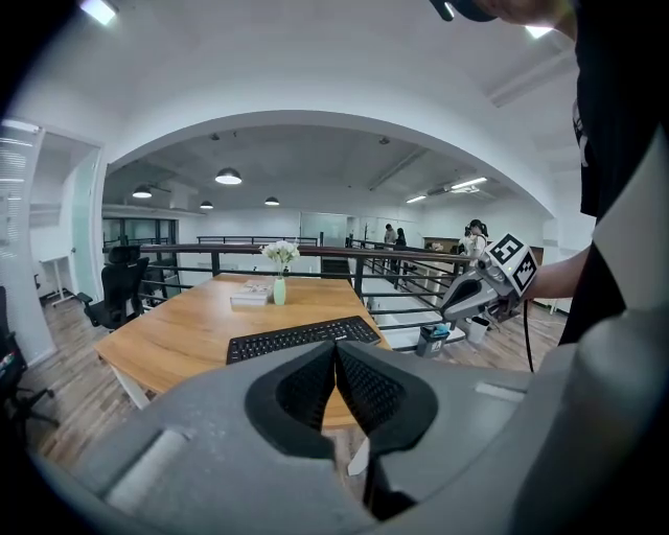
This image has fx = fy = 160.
<question>Work out how far point 327,282 is from point 454,316.
[a] 51 centimeters
[b] 95 centimeters
[c] 15 centimeters
[d] 27 centimeters</question>
<answer>b</answer>
<question>Between point 444,170 and point 339,249, which is nearer the lens?
[a] point 444,170
[b] point 339,249</question>
<answer>b</answer>
<question>Can you tell how far point 454,316 is from the camera?
[a] 24 centimeters
[b] 46 centimeters
[c] 12 centimeters
[d] 88 centimeters</question>
<answer>a</answer>
<question>Is point 327,282 nearer the camera than point 359,153, or is it the reverse?
[a] point 359,153
[b] point 327,282</question>
<answer>b</answer>
<question>Need depth of point 221,351 from the camera.
[a] 10 centimeters
[b] 37 centimeters
[c] 19 centimeters
[d] 73 centimeters</question>
<answer>b</answer>
